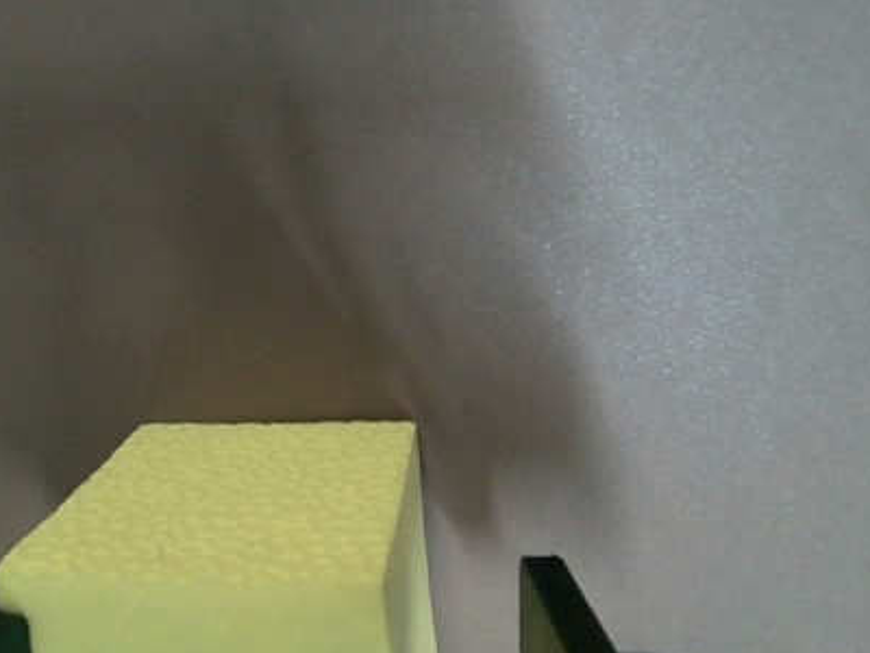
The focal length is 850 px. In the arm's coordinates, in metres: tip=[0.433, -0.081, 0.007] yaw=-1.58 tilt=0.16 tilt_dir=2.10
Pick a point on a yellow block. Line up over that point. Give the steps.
Yellow block: at (225, 595)
Going straight down, the gripper lands at: (273, 569)
Gap right in the picture ≈ 0.002 m
Gap up in the picture ≈ 0.022 m (measured in the arm's xy plane; from this camera angle, the point appears below the landing spot)
Picture right, in the arm's axes = (cos(yaw), sin(yaw)) = (cos(-1.58), sin(-1.58)) = (-0.009, -1.000)
Picture up, in the arm's axes = (-sin(yaw), cos(yaw)) = (1.000, -0.009)
Move = gap right · picture right + gap up · picture up = 0.002 · (-0.009, -1.000) + 0.022 · (1.000, -0.009) = (0.022, -0.002) m
Goal = tip + move = (0.433, -0.081) + (0.022, -0.002) = (0.455, -0.083) m
Distance to move = √(0.022² + (-0.002)²) = 0.022 m
Lined up before moving (within 0.02 m)? 0.022 ≥ 0.02, so no
